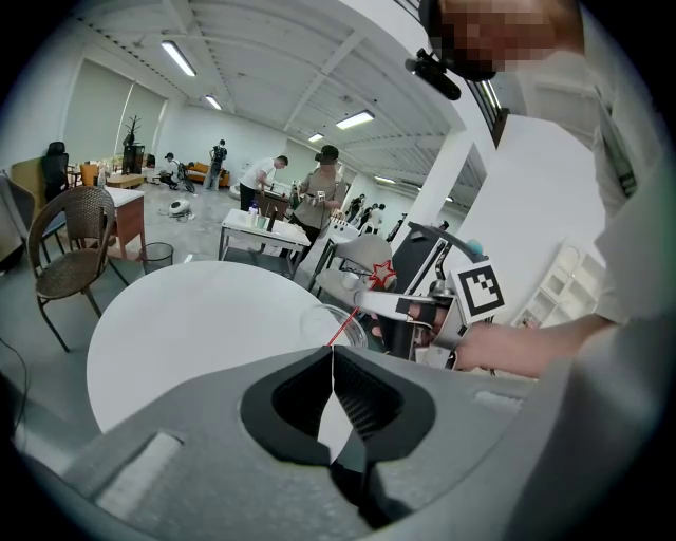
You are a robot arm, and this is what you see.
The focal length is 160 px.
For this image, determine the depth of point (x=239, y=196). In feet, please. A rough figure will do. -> 13 ft
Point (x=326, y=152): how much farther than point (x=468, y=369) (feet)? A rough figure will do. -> 4 ft
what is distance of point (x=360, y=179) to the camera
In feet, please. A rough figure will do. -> 17 ft
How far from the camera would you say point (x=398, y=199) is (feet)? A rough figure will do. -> 14 ft
